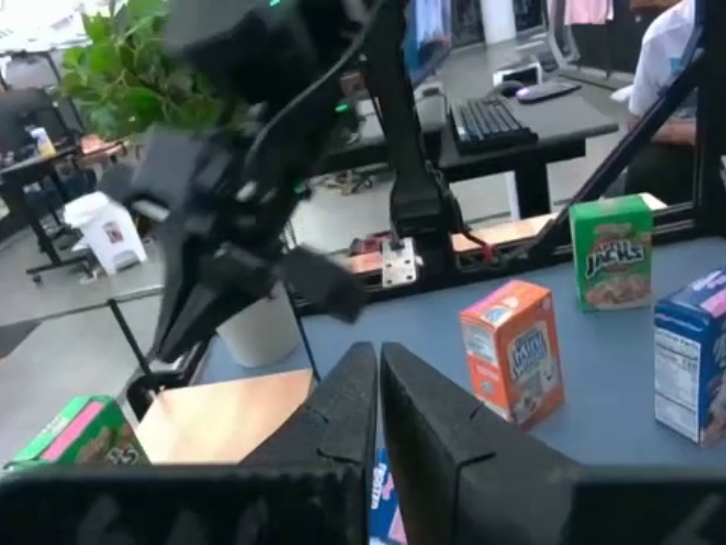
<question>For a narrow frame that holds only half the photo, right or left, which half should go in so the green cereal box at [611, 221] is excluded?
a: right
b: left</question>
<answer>b</answer>
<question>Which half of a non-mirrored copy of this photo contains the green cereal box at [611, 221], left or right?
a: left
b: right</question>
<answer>b</answer>
